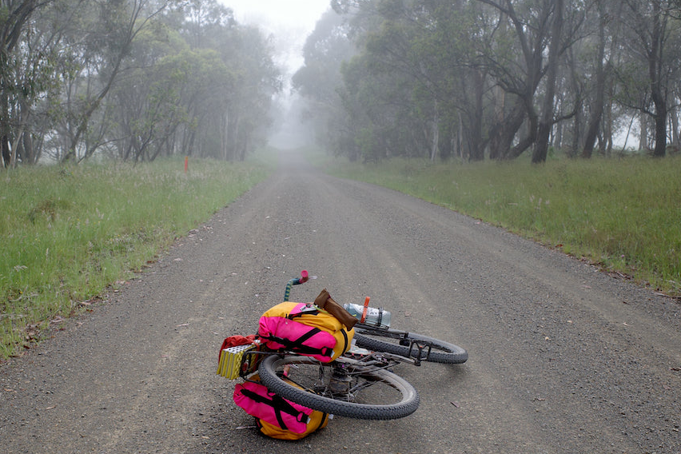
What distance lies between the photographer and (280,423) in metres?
3.04

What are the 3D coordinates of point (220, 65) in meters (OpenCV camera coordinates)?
(-8.63, -11.48, 37.06)

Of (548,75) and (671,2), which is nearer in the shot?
(671,2)

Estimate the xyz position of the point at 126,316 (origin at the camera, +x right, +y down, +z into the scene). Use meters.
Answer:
(-2.23, 0.94, 5.21)

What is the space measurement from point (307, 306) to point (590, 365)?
254 cm

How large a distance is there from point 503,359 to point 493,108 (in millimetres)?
27651

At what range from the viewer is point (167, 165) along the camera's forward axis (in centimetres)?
2644

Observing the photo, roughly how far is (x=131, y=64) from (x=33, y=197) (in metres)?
22.8

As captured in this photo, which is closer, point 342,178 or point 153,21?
point 153,21

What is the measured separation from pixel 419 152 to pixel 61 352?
120ft

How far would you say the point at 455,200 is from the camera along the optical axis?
15.6 m

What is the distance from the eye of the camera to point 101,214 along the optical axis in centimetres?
908

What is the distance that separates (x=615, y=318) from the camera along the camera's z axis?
18.5 feet

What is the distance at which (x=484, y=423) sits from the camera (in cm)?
342

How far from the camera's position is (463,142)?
31924 millimetres

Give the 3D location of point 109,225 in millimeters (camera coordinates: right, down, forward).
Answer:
(-4023, -17, 8784)

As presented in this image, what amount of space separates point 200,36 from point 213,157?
10450 mm

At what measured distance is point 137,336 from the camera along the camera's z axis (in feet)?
15.3

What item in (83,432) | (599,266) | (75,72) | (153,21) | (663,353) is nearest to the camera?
(83,432)

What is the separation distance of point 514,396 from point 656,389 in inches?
45.1

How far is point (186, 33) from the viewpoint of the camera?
4206 cm

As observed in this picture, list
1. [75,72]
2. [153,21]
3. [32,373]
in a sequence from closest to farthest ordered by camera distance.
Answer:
[32,373]
[75,72]
[153,21]

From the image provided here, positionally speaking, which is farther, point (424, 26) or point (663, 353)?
point (424, 26)
